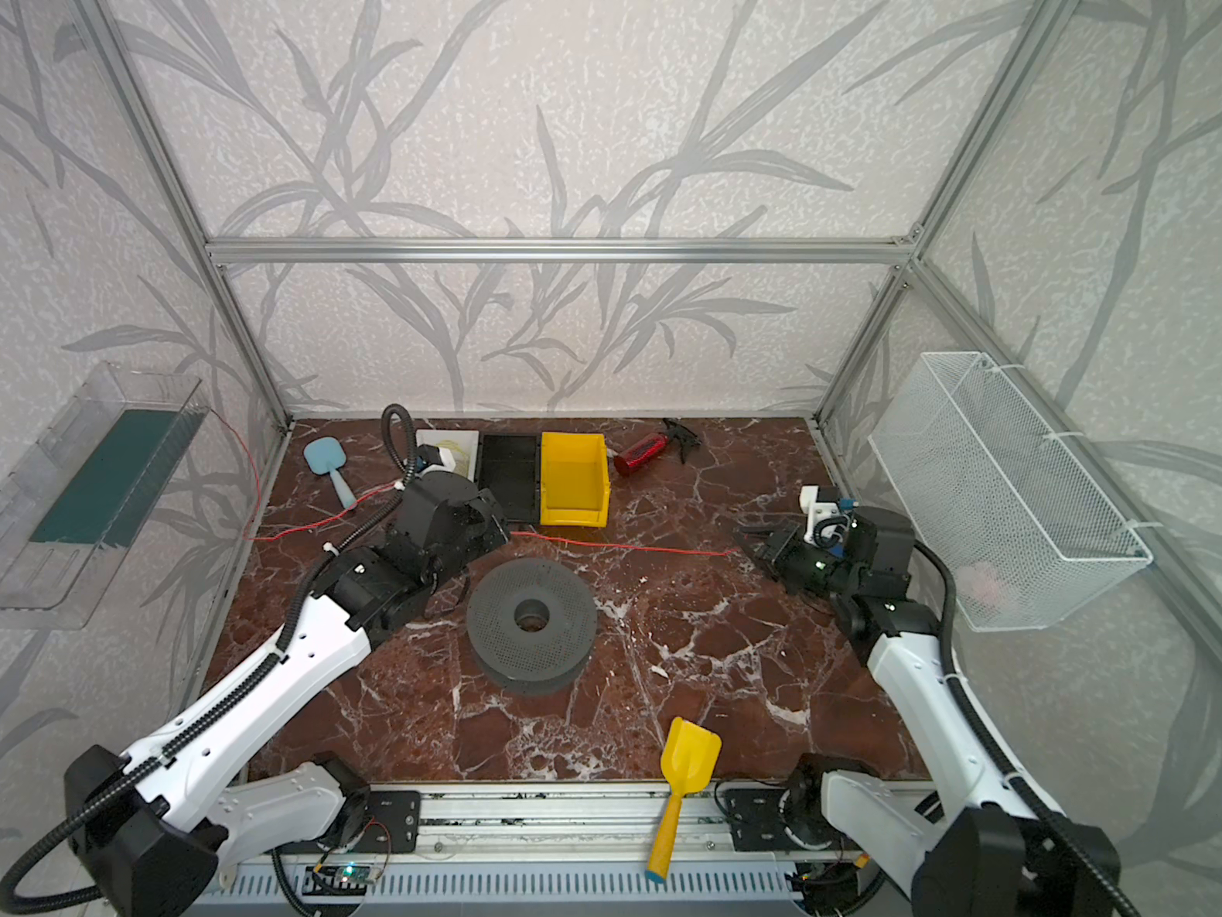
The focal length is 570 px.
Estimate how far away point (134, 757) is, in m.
0.404
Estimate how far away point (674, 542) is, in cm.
104.6
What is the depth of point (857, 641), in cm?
60.6
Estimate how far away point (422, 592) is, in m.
0.531
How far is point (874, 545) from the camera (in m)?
0.625
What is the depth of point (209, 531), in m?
1.020
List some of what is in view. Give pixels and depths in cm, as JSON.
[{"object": "grey cable spool", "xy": [534, 663], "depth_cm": 82.5}, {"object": "yellow toy shovel", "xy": [689, 757], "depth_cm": 79.6}, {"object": "red black spray bottle", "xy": [636, 452], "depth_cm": 112.7}]
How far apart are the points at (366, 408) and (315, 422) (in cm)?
11.2
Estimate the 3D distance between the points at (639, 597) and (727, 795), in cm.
30.8
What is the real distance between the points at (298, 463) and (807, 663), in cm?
99.7
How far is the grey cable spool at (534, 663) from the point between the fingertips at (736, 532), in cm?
34.7
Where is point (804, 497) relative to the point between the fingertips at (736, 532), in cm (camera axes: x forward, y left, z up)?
-4.7, -7.5, 5.3
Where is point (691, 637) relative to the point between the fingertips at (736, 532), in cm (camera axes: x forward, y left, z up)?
10.1, 3.6, -18.1
